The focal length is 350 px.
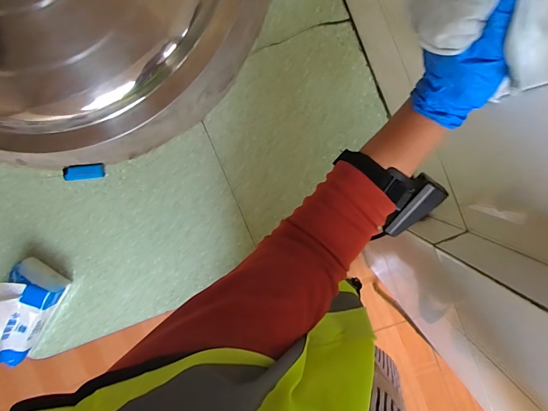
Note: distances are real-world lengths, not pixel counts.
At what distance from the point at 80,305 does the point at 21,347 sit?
0.121 m

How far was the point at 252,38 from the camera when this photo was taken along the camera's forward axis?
58.3 cm

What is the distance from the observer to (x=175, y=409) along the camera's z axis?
6.86 inches

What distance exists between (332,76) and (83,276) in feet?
1.943

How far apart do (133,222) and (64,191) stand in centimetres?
14.3

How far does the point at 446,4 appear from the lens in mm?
236

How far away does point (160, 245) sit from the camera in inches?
25.52

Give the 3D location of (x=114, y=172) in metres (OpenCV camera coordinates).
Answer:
(-0.296, -0.062, 0.630)

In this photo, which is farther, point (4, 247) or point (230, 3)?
point (4, 247)

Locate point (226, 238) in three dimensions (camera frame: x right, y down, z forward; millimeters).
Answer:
(-87, 58, 633)

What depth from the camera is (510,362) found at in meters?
0.417

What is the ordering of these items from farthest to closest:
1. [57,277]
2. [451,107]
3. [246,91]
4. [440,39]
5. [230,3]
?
[57,277]
[246,91]
[230,3]
[451,107]
[440,39]

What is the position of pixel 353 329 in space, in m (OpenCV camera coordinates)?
(0.085, 0.133, 0.389)

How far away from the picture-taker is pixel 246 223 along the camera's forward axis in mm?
632

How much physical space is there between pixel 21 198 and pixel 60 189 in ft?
0.300

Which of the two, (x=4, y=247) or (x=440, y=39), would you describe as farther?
(x=4, y=247)

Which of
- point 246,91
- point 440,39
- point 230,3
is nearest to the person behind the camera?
point 440,39

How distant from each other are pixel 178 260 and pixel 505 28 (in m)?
0.572

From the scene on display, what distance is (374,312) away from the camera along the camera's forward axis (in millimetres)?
1291

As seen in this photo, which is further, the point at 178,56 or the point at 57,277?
the point at 57,277

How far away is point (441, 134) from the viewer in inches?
12.50

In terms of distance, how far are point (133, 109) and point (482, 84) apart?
505mm

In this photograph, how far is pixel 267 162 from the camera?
2.041ft
